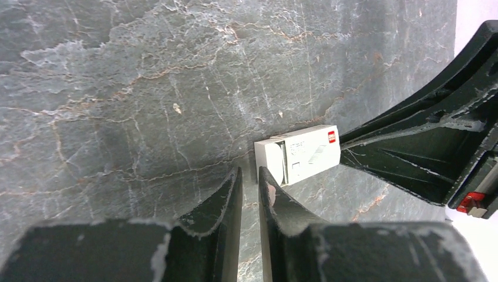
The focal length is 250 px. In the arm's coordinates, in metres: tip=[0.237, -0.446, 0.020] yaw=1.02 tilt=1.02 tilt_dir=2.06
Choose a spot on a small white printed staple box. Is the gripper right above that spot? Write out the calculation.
Small white printed staple box: at (299, 153)
Spot straight below the gripper: (240, 171)
Gap right in the picture ≈ 0.035 m
Gap up in the picture ≈ 0.011 m
Picture right, in the arm's axes = (cos(yaw), sin(yaw)) = (cos(1.02), sin(1.02)) = (0.523, 0.852)
Picture up, in the arm's axes = (-sin(yaw), cos(yaw)) = (-0.852, 0.523)
Move = gap right × picture right + gap up × picture up = 0.035 × (0.523, 0.852) + 0.011 × (-0.852, 0.523) = (0.009, 0.036) m
Goal = tip + move = (0.237, -0.446) + (0.009, 0.036) = (0.246, -0.410) m
Distance to move = √(0.009² + 0.036²) = 0.037 m
Lined up (within 0.02 m)? 0.037 ≥ 0.02, so no
